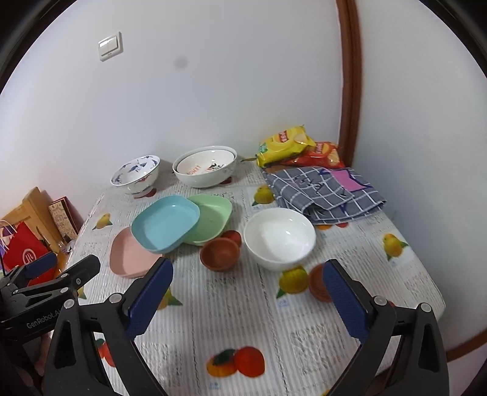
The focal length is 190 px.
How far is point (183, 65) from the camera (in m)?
0.43
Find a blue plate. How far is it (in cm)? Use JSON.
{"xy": [161, 227], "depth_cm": 37.7}
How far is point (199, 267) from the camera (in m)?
0.34
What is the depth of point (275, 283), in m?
0.30
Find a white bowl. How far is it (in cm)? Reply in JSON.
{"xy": [279, 237], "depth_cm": 35.7}
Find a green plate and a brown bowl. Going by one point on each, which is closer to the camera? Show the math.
Green plate: at (215, 209), depth ≈ 45.3 cm
Brown bowl: at (220, 253), depth ≈ 35.0 cm
Comparison: 35.0 < 45.3
Closer to the camera: brown bowl
